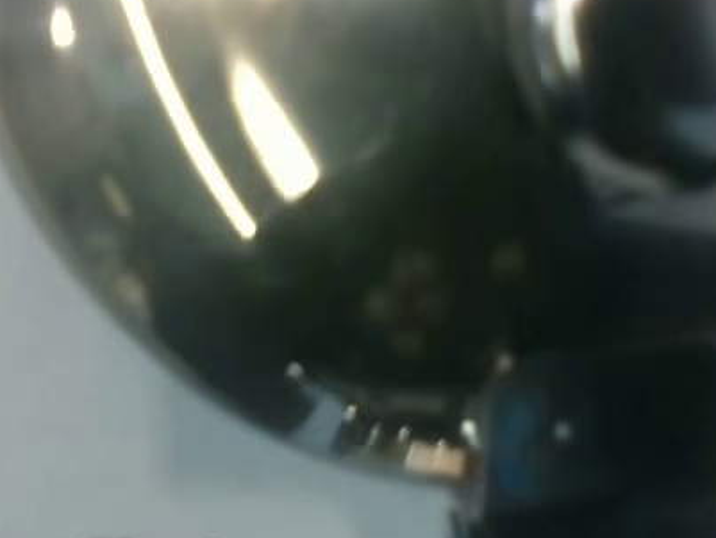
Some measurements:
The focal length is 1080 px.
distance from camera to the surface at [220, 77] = 13.5 cm
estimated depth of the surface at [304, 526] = 18.0 cm
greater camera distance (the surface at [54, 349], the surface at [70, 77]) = the surface at [54, 349]
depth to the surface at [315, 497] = 17.9 cm
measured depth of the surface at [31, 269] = 16.4 cm
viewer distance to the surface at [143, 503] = 17.6 cm
